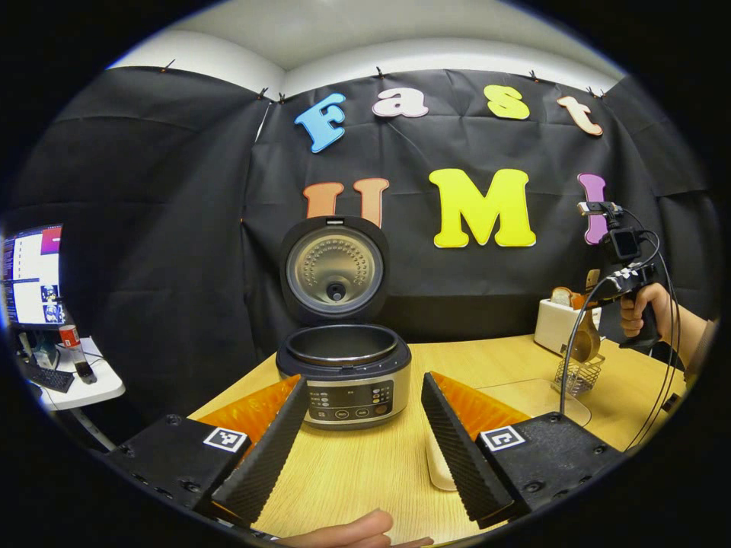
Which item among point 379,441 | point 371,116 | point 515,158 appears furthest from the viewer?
point 371,116

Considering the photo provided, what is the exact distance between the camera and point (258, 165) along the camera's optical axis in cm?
86.2

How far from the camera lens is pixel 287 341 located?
0.36 meters

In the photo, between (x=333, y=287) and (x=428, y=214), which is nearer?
(x=333, y=287)

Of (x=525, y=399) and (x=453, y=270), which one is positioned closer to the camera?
(x=525, y=399)

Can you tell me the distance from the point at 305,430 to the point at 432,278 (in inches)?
23.07

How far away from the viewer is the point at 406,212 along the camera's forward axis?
73.9 cm

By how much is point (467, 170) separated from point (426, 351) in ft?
2.15

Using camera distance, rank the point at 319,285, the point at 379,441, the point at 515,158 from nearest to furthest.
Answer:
1. the point at 379,441
2. the point at 319,285
3. the point at 515,158

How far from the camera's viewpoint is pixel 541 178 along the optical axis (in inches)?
22.48

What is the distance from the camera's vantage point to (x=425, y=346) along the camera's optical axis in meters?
0.71

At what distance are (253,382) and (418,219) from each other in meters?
0.69

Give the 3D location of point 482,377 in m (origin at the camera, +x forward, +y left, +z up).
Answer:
(0.447, -0.260, -0.263)

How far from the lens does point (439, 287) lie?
2.359 ft

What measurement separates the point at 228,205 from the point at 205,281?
345mm

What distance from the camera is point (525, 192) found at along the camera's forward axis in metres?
0.59

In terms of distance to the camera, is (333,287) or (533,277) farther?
(533,277)

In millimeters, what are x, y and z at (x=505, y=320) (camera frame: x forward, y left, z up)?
(680, -458, -170)

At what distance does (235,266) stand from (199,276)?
159 millimetres

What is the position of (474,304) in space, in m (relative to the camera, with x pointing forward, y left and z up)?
(0.697, -0.340, -0.110)

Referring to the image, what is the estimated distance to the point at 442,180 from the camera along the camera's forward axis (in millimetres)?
689

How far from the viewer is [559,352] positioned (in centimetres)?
45.7

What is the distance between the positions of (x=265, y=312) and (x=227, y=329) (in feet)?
0.57
